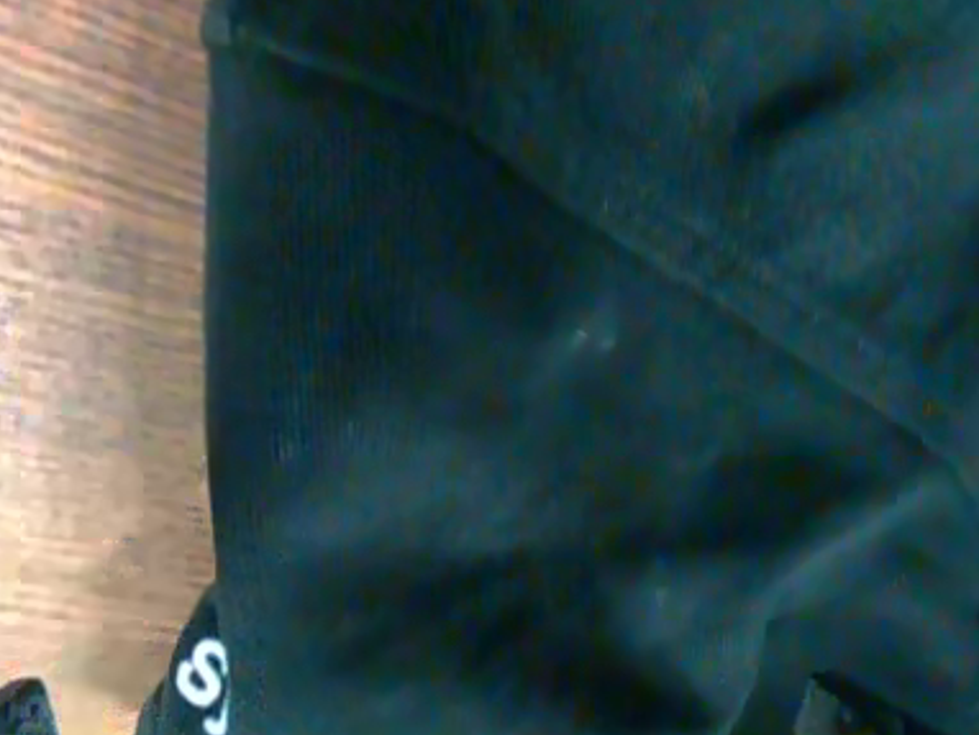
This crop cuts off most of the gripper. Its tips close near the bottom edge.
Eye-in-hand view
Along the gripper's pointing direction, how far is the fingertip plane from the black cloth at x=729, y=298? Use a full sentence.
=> Along where the gripper points, the separation between its tips and the black cloth is 47 mm.
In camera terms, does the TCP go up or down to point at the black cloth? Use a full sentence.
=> Aiming the end effector at the black cloth requires, in the camera image, a move up.
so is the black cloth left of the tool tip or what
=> No.
